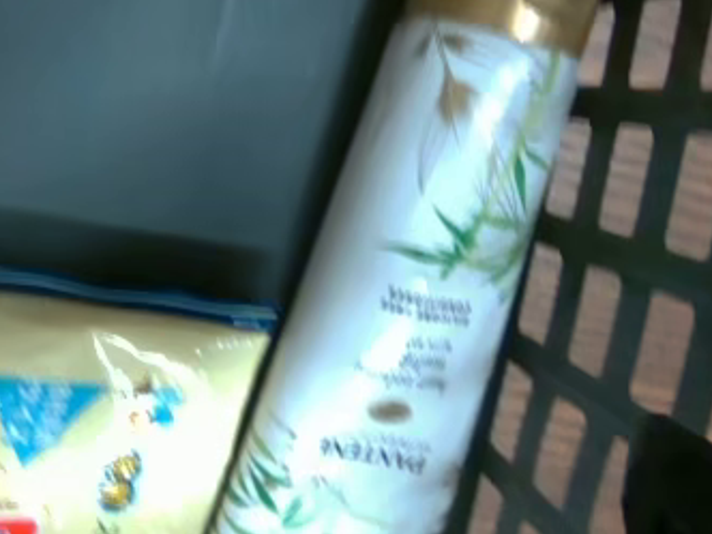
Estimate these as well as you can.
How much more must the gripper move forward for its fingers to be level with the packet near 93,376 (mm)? 84
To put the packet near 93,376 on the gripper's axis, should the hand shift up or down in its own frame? down
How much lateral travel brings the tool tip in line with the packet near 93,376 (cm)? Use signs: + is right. -5.4
